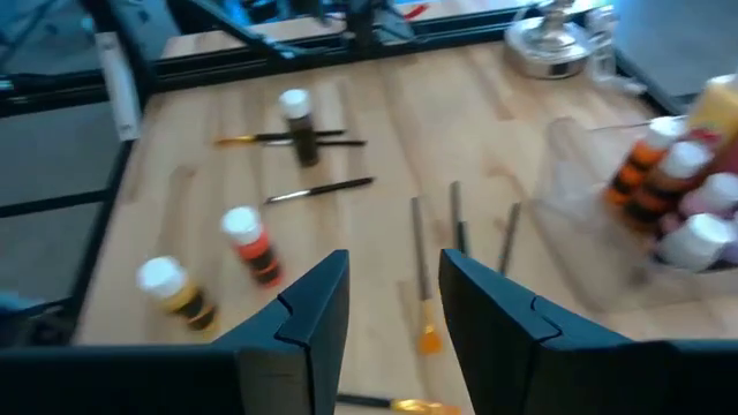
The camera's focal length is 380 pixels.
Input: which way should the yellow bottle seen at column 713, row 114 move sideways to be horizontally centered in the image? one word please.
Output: left
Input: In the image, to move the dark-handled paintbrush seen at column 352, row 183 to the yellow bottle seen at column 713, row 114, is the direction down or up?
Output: up
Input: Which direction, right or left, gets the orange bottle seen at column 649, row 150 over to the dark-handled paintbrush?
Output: left
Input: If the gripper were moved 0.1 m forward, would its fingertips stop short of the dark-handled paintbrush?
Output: Yep
